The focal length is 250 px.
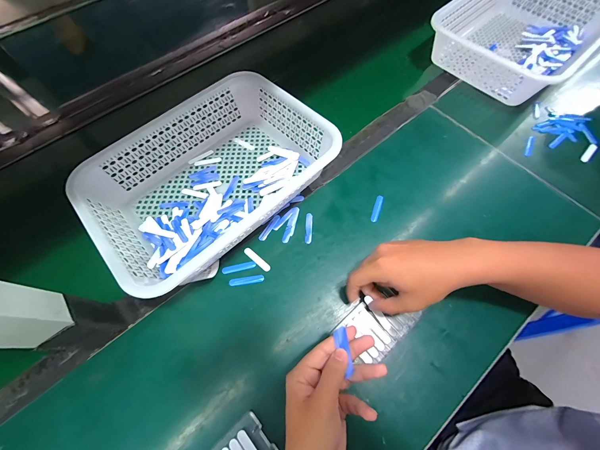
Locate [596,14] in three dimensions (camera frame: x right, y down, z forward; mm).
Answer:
(658, -468, 561)

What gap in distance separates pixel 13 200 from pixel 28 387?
0.283 metres

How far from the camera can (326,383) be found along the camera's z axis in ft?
0.831

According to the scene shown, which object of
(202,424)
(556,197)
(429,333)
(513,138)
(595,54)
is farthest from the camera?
(595,54)

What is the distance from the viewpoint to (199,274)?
0.372 m

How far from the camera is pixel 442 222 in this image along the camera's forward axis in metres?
0.415

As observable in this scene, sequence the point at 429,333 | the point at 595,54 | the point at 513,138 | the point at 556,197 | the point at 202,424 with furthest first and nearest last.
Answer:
the point at 595,54
the point at 513,138
the point at 556,197
the point at 429,333
the point at 202,424

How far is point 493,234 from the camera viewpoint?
1.333ft

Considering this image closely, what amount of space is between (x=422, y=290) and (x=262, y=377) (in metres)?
0.225

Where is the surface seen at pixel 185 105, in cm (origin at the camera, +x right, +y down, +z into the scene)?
(-19.7, -20.5, 43.4)

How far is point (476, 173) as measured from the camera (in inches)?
17.68

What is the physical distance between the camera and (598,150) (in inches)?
18.28

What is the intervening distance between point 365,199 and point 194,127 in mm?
332

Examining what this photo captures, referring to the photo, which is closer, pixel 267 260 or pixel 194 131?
pixel 267 260

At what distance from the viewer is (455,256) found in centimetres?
28.1

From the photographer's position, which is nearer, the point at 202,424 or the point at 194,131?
the point at 202,424

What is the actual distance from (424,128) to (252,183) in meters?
0.348

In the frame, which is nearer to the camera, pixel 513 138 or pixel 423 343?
pixel 423 343

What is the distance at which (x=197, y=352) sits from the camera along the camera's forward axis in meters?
0.343

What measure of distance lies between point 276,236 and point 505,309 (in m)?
0.343

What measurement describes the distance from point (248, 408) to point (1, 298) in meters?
0.271

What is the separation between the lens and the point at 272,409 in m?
0.313

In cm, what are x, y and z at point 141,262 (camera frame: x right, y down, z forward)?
(-22.3, 5.3, 35.4)
